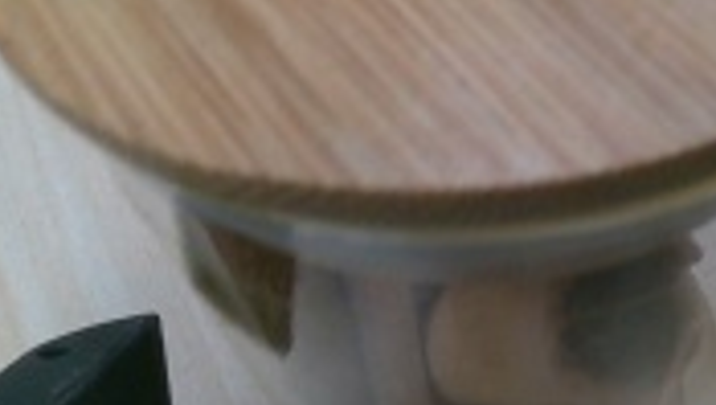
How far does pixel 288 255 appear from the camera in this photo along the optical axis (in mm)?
52

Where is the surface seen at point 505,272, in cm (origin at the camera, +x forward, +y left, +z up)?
(5.1, -0.9, -0.4)

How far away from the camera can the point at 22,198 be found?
16.3 cm

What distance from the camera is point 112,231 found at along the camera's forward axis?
0.155 m

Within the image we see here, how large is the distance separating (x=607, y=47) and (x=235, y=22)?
0.064 ft

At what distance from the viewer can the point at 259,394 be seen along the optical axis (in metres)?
0.131

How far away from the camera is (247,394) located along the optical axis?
13.2 cm

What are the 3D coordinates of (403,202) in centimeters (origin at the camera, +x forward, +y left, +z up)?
(4.2, -0.2, 0.0)

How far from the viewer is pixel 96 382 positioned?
0.252 feet

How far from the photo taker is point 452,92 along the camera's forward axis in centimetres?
4.4

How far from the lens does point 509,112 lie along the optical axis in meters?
0.042

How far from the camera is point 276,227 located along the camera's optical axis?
47mm

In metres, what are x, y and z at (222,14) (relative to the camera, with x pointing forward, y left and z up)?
(0.050, 0.007, 0.010)
